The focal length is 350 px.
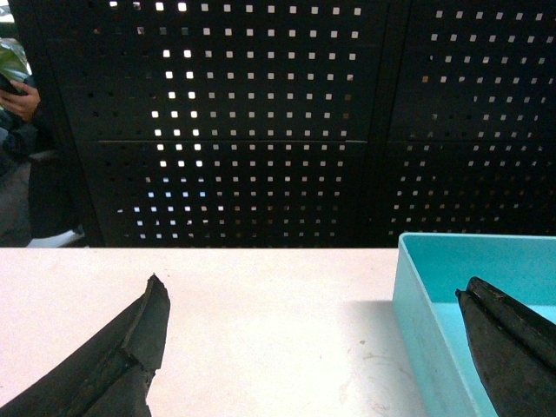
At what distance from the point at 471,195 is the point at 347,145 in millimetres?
336

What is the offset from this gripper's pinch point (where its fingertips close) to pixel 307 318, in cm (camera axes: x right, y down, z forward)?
(1.6, 10.0, 32.6)

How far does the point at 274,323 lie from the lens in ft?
1.375

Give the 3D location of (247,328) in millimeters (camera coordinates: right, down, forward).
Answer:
(-46, 131, 412)

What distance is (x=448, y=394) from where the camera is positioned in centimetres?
27.2

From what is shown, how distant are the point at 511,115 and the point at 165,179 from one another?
738 millimetres

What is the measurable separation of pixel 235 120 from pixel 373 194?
347 millimetres

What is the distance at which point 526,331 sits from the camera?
7.6 centimetres

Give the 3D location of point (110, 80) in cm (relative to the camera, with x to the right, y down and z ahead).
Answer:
(-31.9, -25.0, 63.8)

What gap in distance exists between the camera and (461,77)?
0.682 metres

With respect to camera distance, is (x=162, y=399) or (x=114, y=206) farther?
(x=114, y=206)

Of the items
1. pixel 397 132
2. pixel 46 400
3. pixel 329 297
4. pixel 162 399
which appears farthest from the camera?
pixel 397 132

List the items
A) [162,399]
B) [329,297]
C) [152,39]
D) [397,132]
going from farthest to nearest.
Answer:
[397,132] → [152,39] → [329,297] → [162,399]

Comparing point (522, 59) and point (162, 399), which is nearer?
point (162, 399)

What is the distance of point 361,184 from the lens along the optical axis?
0.789 metres

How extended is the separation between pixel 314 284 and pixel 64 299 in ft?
1.054

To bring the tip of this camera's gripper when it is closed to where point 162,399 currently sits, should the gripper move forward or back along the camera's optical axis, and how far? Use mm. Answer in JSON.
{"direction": "forward", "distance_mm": 237}

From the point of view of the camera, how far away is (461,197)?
0.829 meters

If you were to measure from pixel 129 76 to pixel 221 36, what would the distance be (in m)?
0.183

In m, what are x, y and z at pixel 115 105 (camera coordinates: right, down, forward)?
(-0.321, -0.212, 0.662)

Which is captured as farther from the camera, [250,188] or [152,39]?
[250,188]

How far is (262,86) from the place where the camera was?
0.662 m

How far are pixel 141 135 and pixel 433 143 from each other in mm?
605

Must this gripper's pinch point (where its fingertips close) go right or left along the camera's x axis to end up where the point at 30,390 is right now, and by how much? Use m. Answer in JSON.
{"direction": "left", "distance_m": 0.055}

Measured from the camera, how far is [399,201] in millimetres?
820

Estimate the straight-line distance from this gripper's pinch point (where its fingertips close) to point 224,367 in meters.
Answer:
0.309

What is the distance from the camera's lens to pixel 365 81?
67.1 cm
